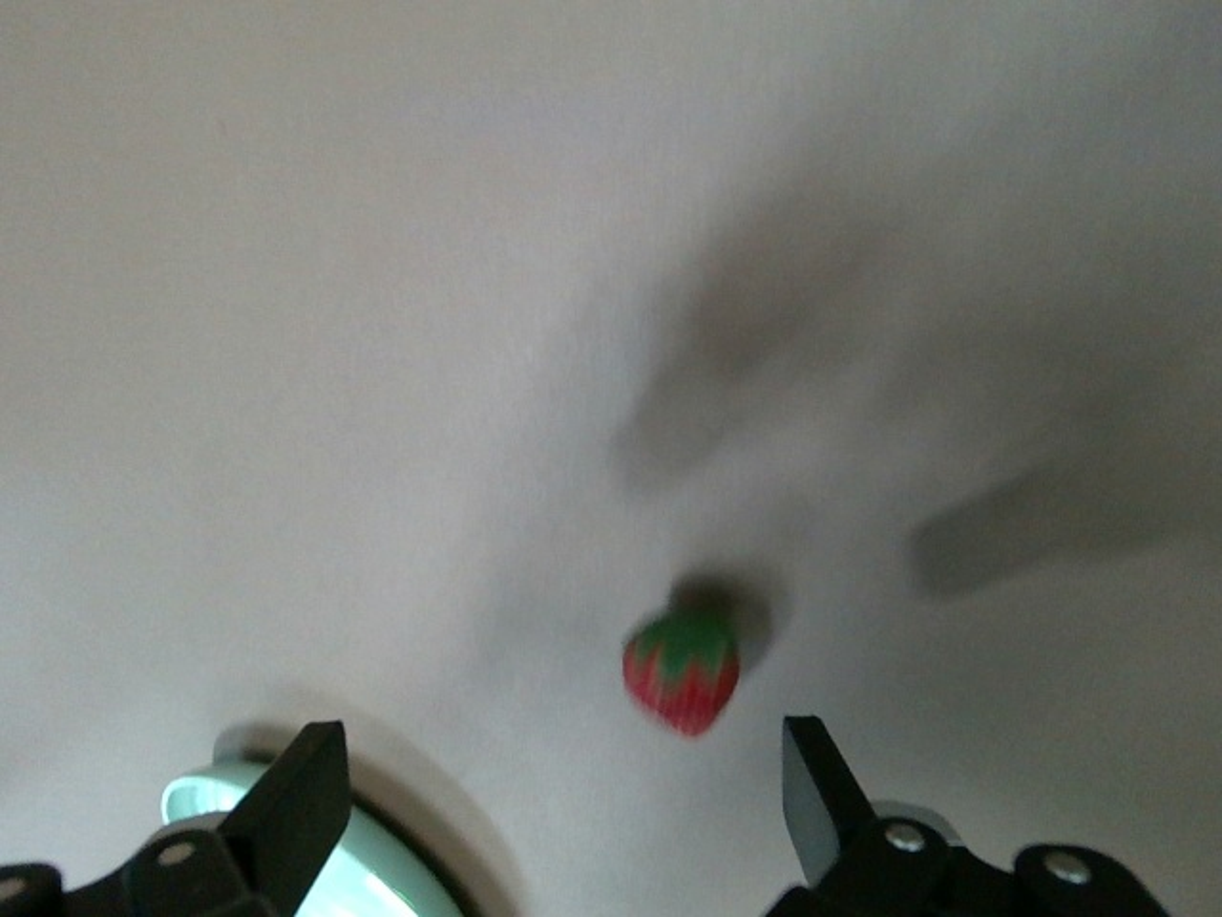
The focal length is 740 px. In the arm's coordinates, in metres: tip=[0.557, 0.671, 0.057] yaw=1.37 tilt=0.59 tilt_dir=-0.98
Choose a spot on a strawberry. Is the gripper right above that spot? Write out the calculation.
Strawberry: at (680, 660)
Going straight down, the gripper lands at: (627, 634)
Gap right in the image: about 0.016 m
Gap up in the image: about 0.001 m
Image right, in the arm's axes = (cos(yaw), sin(yaw)) = (cos(1.37), sin(1.37)) = (0.199, 0.980)
Image up, in the arm's axes = (-sin(yaw), cos(yaw)) = (-0.980, 0.199)
Move = gap right * image right + gap up * image up = 0.016 * (0.199, 0.980) + 0.001 * (-0.980, 0.199) = (0.002, 0.016) m
New position = tip + move = (0.557, 0.671) + (0.002, 0.016) = (0.559, 0.687) m
Length of the move = sqrt(0.002^2 + 0.016^2) = 0.016 m
Lined up (within 0.02 m)? 0.016 < 0.02, so yes
